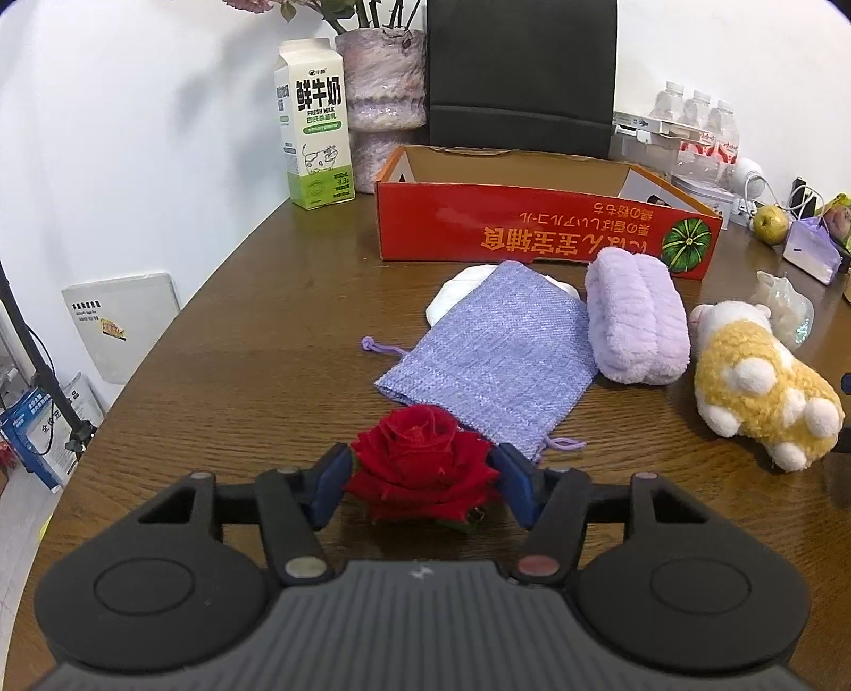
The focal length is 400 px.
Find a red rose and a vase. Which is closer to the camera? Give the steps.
Red rose: at (424, 466), depth: about 12.9 cm
Vase: at (382, 61), depth: about 39.5 cm
Depths: 12.9 < 39.5
Closer: red rose
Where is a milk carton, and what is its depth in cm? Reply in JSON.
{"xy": [308, 70], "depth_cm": 37.2}
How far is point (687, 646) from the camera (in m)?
0.034
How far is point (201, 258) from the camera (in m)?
0.699
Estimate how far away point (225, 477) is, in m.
0.165
